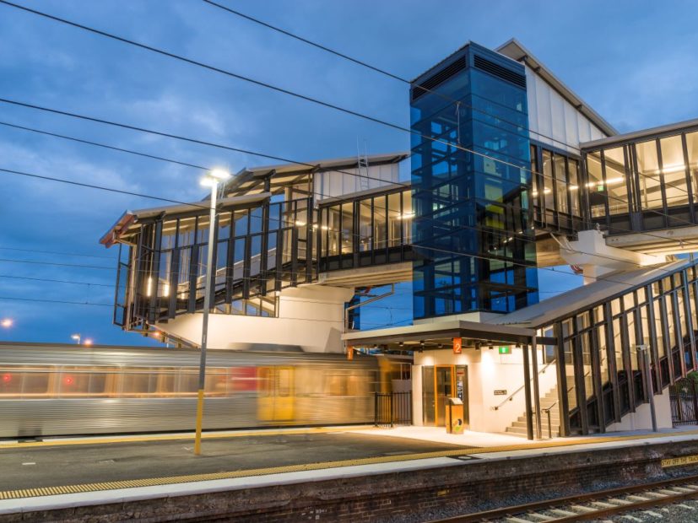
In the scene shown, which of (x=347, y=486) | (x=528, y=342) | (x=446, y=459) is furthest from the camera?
(x=528, y=342)

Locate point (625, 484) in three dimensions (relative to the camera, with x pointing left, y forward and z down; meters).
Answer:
(-6.83, 13.71, 5.50)

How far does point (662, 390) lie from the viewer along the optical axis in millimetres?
20328

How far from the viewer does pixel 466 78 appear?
2401cm

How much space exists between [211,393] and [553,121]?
1965 centimetres

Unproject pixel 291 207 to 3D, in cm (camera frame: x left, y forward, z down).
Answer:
(298, 2938, -279)

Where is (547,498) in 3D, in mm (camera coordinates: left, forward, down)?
(-4192, 11794, 5021)

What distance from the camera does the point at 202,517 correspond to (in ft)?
27.7

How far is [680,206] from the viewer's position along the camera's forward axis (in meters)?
22.5

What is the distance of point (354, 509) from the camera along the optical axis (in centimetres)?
981

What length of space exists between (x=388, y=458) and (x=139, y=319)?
19.3m

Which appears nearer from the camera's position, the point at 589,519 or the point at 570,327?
the point at 589,519

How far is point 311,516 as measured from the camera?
30.9 feet

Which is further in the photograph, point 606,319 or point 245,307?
point 245,307

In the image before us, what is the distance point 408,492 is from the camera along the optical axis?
1043 centimetres

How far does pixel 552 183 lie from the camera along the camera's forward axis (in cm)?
2527

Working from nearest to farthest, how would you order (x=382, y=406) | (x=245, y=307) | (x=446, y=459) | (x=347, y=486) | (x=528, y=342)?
1. (x=347, y=486)
2. (x=446, y=459)
3. (x=528, y=342)
4. (x=382, y=406)
5. (x=245, y=307)

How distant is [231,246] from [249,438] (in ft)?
39.4

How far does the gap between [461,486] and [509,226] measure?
14.4m

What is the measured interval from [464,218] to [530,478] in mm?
12623

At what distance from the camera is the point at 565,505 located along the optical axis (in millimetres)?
11072

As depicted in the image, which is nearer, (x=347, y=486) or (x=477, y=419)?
(x=347, y=486)

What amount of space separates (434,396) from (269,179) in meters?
15.0
